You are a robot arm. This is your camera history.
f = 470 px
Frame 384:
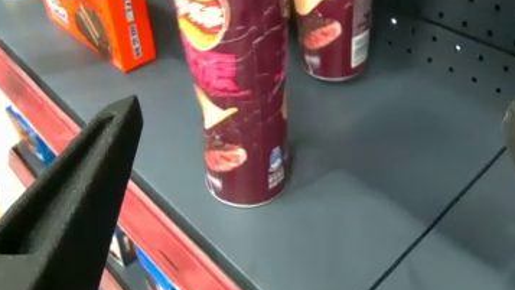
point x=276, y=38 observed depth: 28.2 cm.
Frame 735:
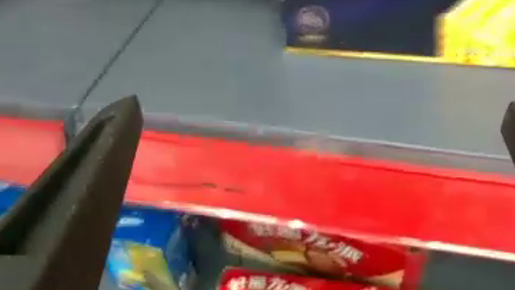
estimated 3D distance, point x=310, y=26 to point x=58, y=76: 14.5 cm.
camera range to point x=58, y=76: 27.3 cm.
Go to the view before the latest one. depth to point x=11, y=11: 60.4 cm.
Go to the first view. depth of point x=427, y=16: 44.0 cm.
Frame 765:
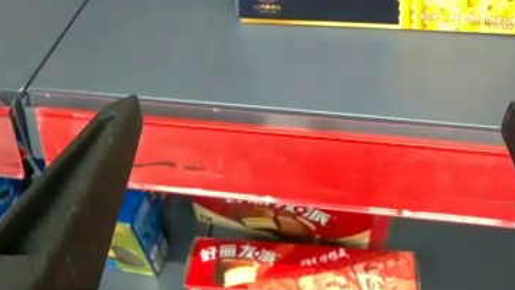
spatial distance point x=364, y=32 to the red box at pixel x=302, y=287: 32.2 cm.
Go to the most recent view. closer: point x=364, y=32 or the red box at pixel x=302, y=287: Point x=364, y=32.
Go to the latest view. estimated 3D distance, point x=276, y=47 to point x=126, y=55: 8.0 cm.
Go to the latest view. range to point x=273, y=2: 25.9 cm.
